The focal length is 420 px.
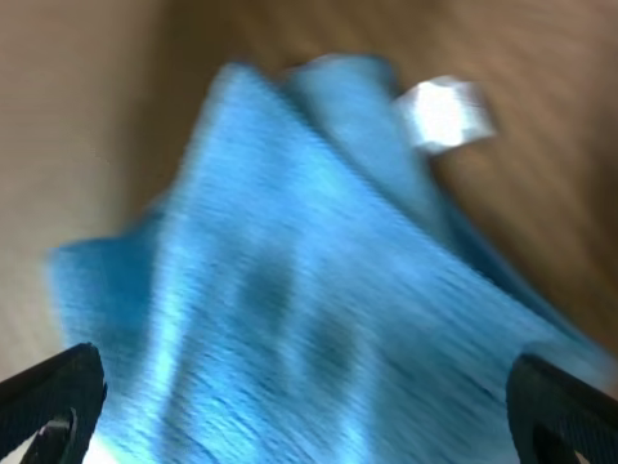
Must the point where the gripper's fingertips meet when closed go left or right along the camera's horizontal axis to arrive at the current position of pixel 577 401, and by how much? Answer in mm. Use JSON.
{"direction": "right", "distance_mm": 49}

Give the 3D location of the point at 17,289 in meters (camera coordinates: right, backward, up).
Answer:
(-0.131, -0.185, -0.026)

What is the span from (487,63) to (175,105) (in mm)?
134

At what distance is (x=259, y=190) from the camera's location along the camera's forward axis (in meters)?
0.16

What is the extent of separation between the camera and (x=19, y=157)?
0.19 m

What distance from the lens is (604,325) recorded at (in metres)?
0.16

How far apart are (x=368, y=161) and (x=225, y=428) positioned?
0.11 meters

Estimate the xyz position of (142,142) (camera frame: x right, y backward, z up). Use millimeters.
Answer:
(-74, -183, 40)

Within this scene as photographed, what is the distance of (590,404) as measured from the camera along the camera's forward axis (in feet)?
0.23

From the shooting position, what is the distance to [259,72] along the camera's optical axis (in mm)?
181

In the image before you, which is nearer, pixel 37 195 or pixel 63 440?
pixel 63 440

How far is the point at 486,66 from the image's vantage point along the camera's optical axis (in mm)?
173

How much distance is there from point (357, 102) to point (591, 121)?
97 millimetres

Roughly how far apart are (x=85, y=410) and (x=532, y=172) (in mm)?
172

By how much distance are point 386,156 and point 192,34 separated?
107mm

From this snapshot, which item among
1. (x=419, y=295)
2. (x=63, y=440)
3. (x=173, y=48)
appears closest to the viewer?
(x=63, y=440)

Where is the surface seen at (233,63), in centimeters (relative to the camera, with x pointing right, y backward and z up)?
(-3.3, -18.2, 7.4)

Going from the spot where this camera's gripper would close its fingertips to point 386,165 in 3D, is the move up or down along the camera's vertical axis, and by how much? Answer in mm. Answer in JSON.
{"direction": "up", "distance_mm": 58}

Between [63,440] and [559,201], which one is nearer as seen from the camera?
[63,440]

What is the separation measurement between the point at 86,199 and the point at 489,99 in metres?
0.18

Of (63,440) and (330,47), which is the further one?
(330,47)

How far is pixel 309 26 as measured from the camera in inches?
7.10

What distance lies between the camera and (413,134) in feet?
0.51

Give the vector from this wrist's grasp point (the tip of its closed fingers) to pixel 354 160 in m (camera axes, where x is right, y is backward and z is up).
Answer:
(0.018, -0.053, 0.060)

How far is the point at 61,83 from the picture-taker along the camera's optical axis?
0.19 meters

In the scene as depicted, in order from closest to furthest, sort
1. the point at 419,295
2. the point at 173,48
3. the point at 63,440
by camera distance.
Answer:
the point at 63,440
the point at 419,295
the point at 173,48

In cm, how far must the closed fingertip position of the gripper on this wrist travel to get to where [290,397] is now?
5.6
